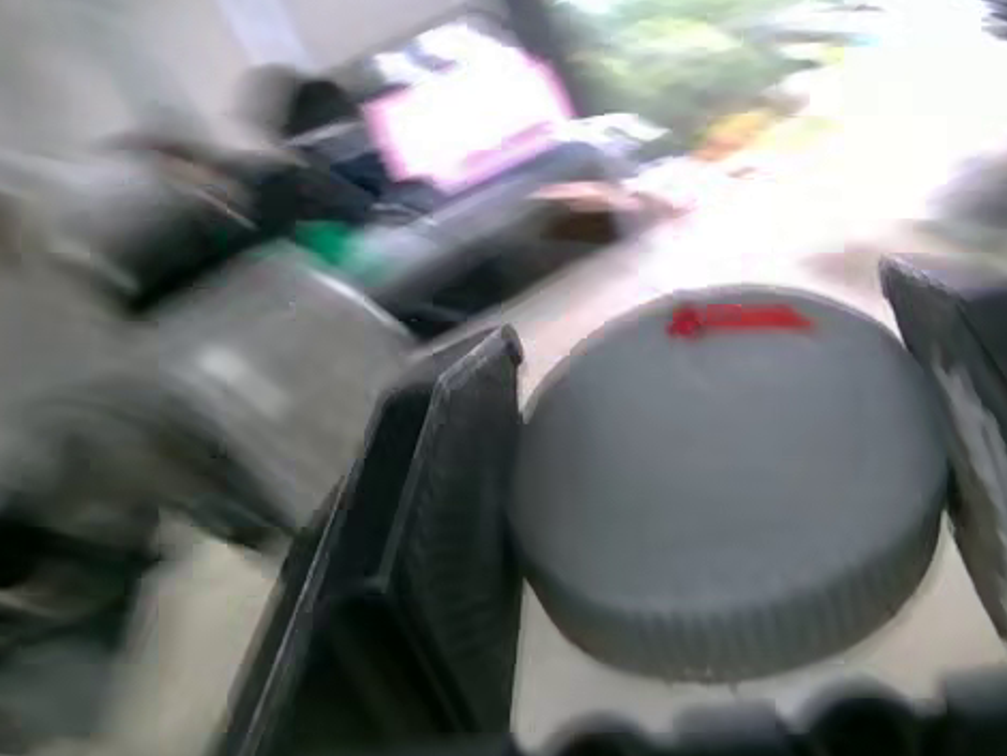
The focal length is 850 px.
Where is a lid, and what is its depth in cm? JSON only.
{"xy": [729, 470], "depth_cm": 8.2}
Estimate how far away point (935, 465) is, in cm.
7.7
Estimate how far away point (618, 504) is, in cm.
8.3
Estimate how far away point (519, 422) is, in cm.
10.2
